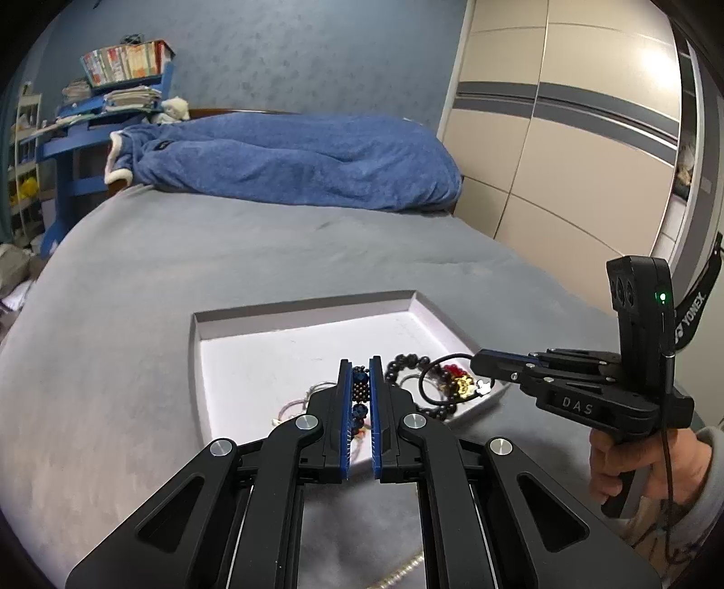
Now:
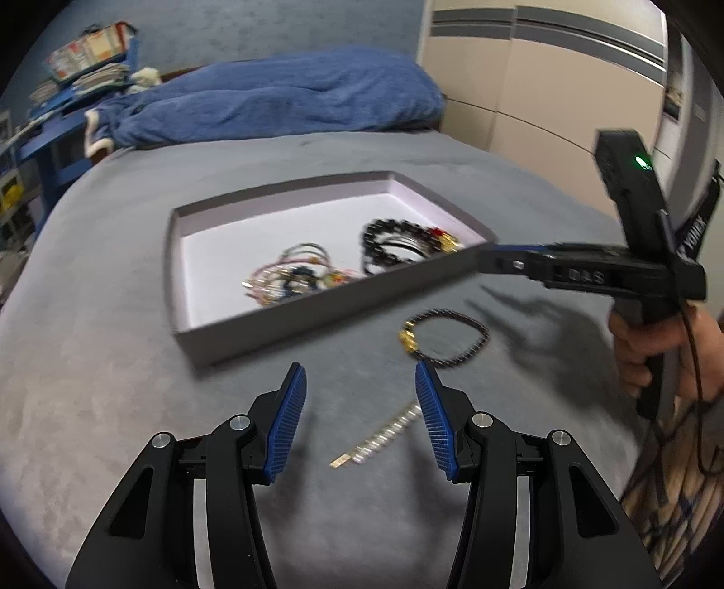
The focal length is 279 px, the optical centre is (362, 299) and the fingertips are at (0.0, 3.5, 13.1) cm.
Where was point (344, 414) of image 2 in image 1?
[366, 557]
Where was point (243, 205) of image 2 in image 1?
[264, 318]
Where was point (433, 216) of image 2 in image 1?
[450, 345]
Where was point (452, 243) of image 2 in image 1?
[469, 386]
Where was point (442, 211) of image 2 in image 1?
[460, 342]
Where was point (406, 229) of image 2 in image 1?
[427, 368]
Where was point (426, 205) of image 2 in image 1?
[444, 331]
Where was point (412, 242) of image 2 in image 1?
[431, 381]
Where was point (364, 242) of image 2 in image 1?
[384, 377]
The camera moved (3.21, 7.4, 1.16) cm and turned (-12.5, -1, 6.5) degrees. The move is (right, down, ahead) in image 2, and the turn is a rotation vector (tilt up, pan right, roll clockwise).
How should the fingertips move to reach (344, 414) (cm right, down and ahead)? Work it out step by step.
Same point in image 1: (366, 557)
Lens distortion: too large to triangulate
Estimated depth: about 14.7 cm
Right of the camera: about -1.0 cm
Down from the camera: about 6.4 cm
From the fingertips = (right, down, depth) - fingertips = (-1.0, 6.4, 14.7) - (0.0, 3.5, 13.1) = (-1.0, 2.9, 1.6) cm
Between the fingers? no
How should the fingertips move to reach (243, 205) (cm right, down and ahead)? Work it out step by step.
Same point in image 1: (264, 318)
Lens distortion: too large to triangulate
Estimated depth: about 28.1 cm
Right of the camera: about -13.4 cm
Down from the camera: about -10.6 cm
From the fingertips = (right, down, depth) - fingertips = (-13.4, -10.6, 28.1) - (0.0, 3.5, 13.1) = (-13.4, -14.1, 15.0) cm
Between the fingers? no
